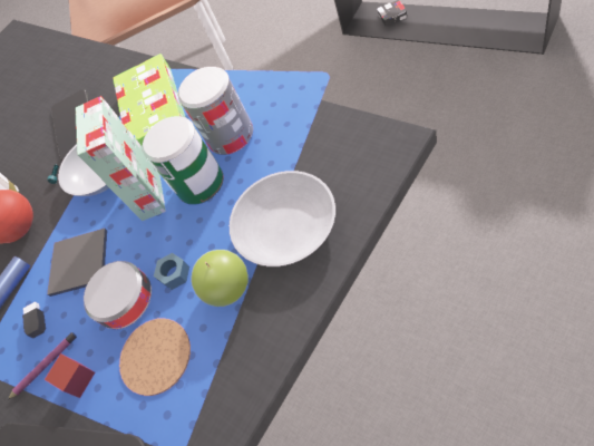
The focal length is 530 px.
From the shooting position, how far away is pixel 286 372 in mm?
588

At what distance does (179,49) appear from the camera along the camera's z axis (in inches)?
86.45

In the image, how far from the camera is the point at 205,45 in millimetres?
2162

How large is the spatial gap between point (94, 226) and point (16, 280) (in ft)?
0.44

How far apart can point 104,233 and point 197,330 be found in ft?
0.74

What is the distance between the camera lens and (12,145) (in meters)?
0.94

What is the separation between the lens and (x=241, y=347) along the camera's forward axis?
61.7 centimetres

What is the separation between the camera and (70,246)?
758mm

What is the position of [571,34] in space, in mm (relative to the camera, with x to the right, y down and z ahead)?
(828, -574, 1684)

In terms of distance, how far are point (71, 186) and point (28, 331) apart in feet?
0.77

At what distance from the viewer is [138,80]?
2.843 feet

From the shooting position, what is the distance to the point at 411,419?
4.085 ft

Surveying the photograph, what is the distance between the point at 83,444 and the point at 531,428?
3.142 feet

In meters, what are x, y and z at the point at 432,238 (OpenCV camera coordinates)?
(0.361, 0.040, 1.460)

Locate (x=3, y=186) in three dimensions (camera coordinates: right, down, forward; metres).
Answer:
(-0.470, -0.058, 0.820)

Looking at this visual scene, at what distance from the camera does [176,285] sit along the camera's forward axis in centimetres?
67.9
